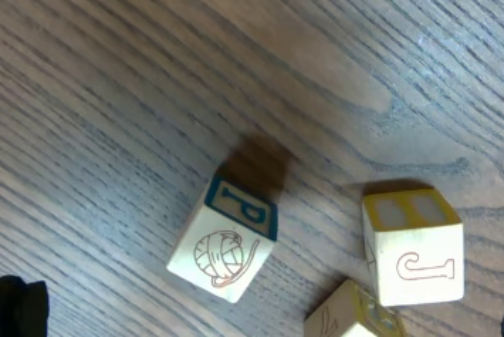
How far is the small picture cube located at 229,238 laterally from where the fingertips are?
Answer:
Left: 0.9 centimetres
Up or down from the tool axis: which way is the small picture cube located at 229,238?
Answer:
Down
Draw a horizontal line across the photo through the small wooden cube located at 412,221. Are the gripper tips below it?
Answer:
Yes
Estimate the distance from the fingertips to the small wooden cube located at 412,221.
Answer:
8.6 centimetres
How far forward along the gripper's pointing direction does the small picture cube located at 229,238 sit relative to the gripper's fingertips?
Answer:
5.9 centimetres
